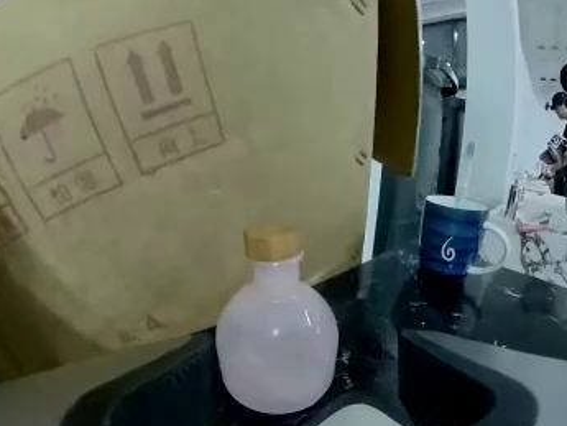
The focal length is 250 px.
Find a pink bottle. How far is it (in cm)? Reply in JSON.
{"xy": [275, 347], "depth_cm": 11.8}
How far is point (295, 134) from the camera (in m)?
0.17
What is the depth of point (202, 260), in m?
0.16
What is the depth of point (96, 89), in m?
0.09
